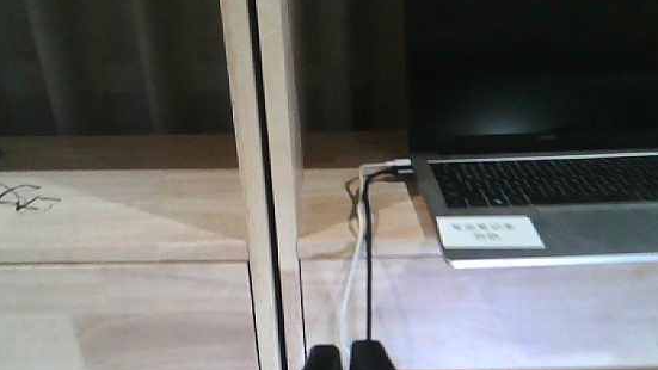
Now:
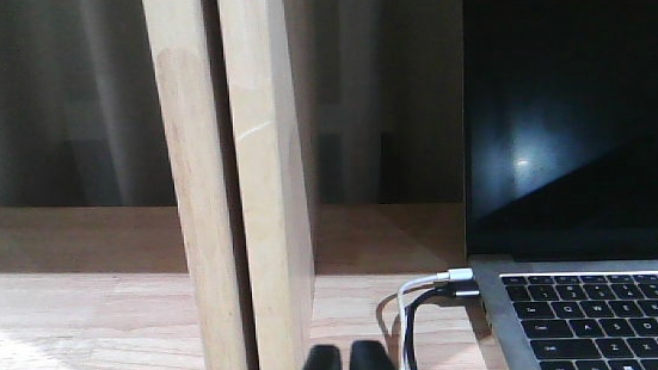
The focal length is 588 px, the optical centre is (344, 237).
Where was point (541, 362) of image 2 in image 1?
[446, 199]
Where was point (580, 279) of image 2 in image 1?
[480, 163]
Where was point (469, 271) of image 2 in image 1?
[408, 160]
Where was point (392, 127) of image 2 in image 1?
[360, 77]
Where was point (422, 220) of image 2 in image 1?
[381, 140]
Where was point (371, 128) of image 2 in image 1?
[345, 78]
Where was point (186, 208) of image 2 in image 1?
[234, 79]
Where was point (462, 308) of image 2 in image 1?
[402, 182]
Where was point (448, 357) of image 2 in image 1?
[390, 204]
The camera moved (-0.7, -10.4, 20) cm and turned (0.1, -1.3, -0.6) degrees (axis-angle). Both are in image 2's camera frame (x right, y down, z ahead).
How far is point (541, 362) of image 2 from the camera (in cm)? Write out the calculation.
In image 1: (446, 199)
Lens distortion: small
With the camera's turn undone = (446, 199) rotated by (-0.1, 1.3, 0.6) degrees = (460, 201)
Parallax in y = 201 − 362 = -161 px
Pixels from centre = 201 − 237 = -36 px
Depth = (focal length × move down − pixels from centre × move ahead) / parallax = (588 × (-10.4) − (-36) × 20) / (-161) = (-6115.2 − (-720)) / (-161) = -5395.2 / (-161) = 33.5 cm
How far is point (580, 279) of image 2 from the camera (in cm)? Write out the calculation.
In image 1: (480, 163)
Lens distortion: small
With the camera's turn undone = (480, 163) rotated by (-0.1, 1.3, 0.6) degrees = (495, 165)
Parallax in y = 165 − 279 = -114 px
Pixels from centre = 165 − 237 = -72 px
Depth = (focal length × move down − pixels from centre × move ahead) / parallax = (588 × (-10.4) − (-72) × 20) / (-114) = (-6115.2 − (-1440)) / (-114) = -4675.2 / (-114) = 41.0 cm
